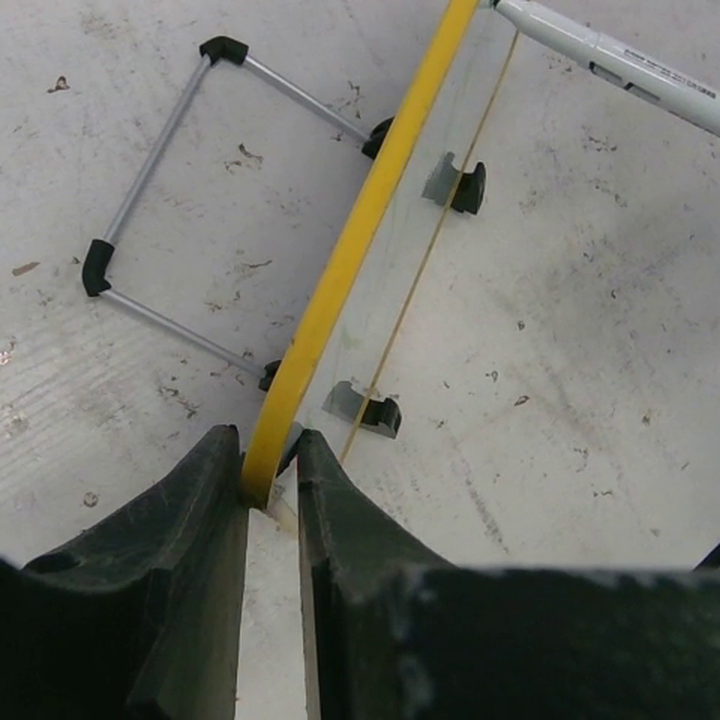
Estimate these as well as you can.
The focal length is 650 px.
With respect to the gripper tips, the lateral displacement of the white marker is 4 inches to the right.
The gripper's remaining advance to be level with the white marker is 4 inches.
